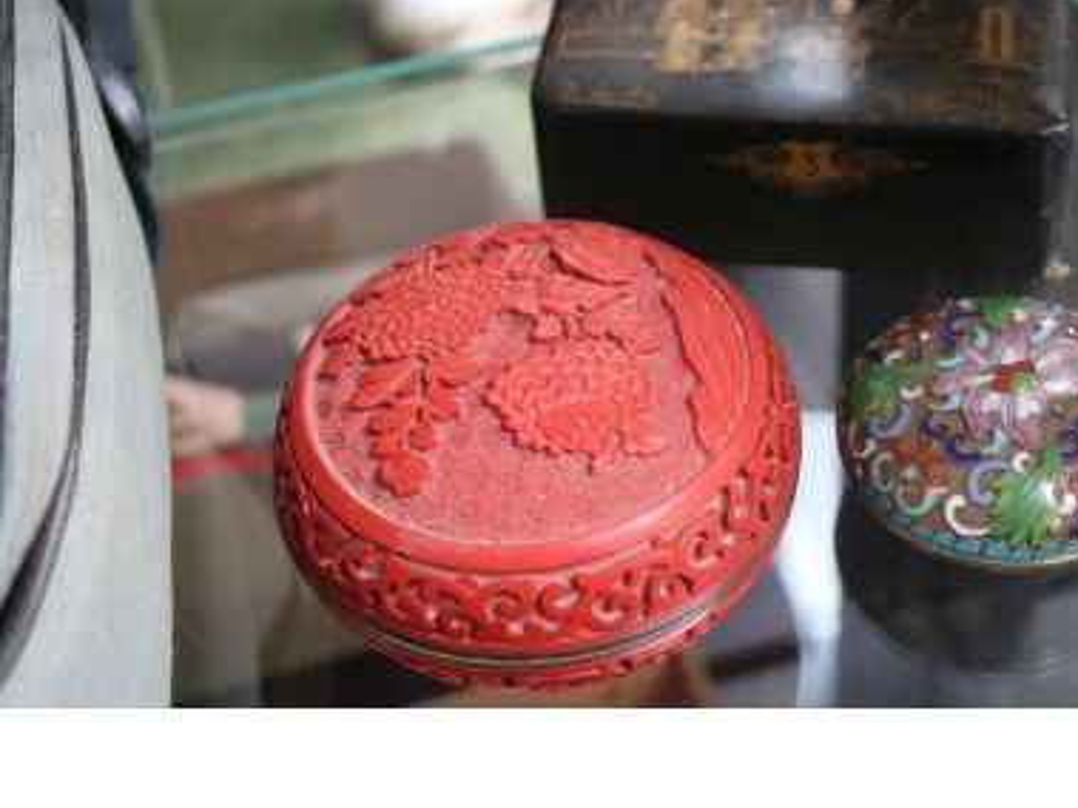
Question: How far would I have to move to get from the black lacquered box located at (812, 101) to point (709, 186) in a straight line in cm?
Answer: 3.6 cm

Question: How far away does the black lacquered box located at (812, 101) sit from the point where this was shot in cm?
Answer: 57.5 cm

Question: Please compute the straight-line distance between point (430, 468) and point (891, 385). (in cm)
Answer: 10.2 cm

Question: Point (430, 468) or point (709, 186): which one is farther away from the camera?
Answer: point (709, 186)

